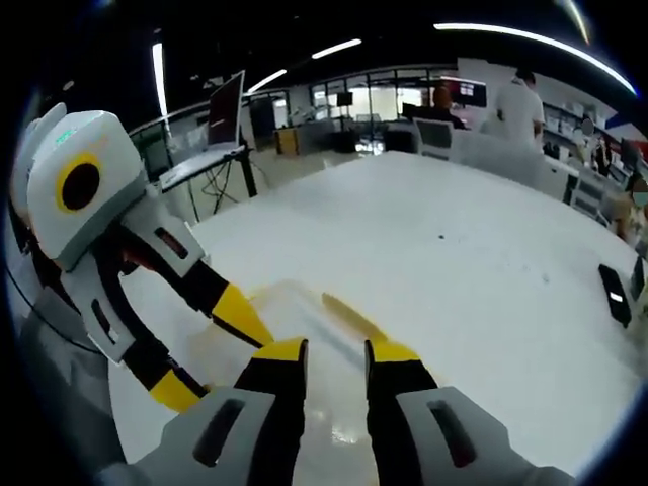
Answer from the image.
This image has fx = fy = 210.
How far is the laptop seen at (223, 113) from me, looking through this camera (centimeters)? ~54.6 cm.
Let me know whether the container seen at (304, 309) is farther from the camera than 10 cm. Yes.
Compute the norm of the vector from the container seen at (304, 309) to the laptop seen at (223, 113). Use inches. ~26.8 in.
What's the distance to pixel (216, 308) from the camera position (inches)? ~3.8 in.
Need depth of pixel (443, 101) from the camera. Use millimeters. ~1497 mm.
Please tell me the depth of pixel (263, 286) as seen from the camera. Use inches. ~11.2 in.
